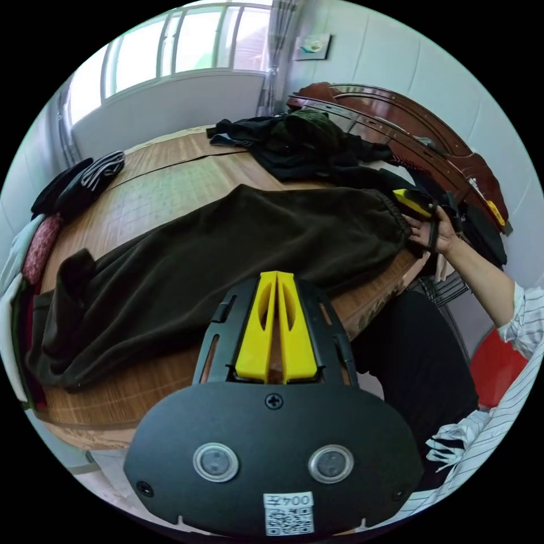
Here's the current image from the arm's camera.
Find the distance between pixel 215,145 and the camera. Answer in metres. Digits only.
0.632

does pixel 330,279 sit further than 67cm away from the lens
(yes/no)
no

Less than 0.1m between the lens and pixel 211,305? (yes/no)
no

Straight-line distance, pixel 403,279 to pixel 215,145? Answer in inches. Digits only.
39.3

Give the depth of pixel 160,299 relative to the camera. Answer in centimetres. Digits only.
22.6

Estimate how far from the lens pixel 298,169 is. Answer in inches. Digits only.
20.1

